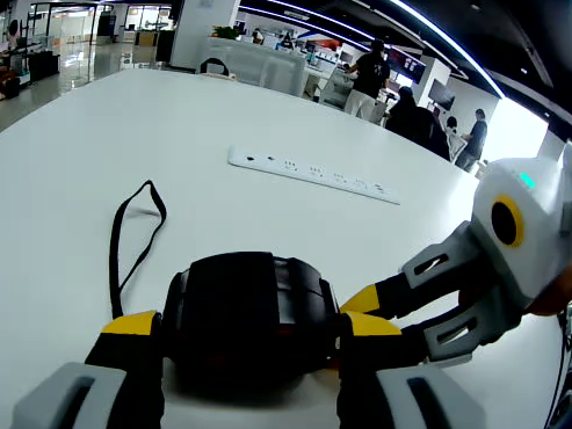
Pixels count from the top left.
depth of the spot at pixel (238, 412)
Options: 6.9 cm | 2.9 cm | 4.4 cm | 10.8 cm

10.8 cm

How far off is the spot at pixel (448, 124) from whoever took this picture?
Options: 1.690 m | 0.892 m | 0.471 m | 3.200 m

3.200 m

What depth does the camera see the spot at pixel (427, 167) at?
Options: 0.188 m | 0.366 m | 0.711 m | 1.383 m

0.711 m

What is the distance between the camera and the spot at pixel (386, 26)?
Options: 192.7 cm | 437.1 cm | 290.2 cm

437.1 cm

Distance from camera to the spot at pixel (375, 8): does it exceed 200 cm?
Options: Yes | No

Yes

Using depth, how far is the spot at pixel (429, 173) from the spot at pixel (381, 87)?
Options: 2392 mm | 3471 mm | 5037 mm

2392 mm

